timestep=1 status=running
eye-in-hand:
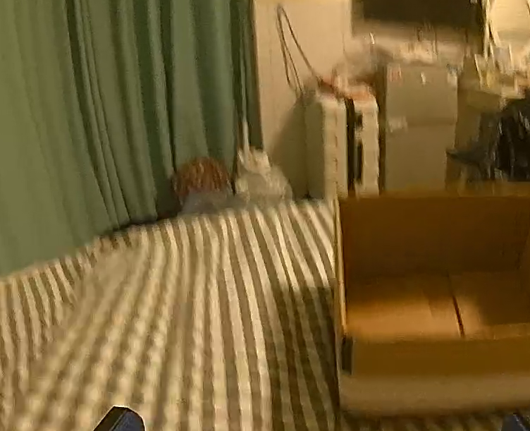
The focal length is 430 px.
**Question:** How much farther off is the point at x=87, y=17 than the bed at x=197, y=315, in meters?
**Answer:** 1.59

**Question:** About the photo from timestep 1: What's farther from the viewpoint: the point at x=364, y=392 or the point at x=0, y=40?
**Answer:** point at x=0, y=40

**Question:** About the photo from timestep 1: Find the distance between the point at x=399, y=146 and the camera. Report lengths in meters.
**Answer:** 2.04

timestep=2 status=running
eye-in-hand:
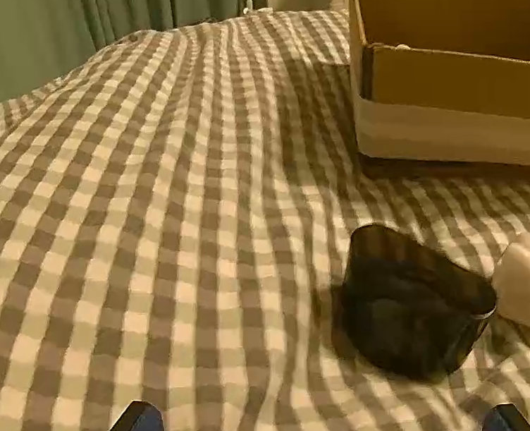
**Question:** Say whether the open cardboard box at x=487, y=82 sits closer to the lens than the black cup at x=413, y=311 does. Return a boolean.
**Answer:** false

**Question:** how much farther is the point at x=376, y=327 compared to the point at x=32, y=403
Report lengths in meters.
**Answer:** 0.07

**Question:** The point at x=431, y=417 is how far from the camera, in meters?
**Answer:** 0.15

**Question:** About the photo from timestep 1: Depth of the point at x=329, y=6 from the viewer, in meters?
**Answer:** 2.13

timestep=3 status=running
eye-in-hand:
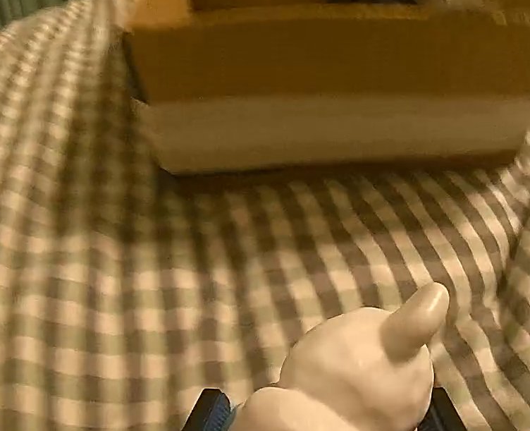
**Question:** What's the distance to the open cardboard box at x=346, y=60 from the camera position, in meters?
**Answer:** 0.18

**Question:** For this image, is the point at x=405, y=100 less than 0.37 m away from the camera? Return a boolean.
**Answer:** true

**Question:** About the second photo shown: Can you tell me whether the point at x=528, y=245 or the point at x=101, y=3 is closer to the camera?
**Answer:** point at x=528, y=245

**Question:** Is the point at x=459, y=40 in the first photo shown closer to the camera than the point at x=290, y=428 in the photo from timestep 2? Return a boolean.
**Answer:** false

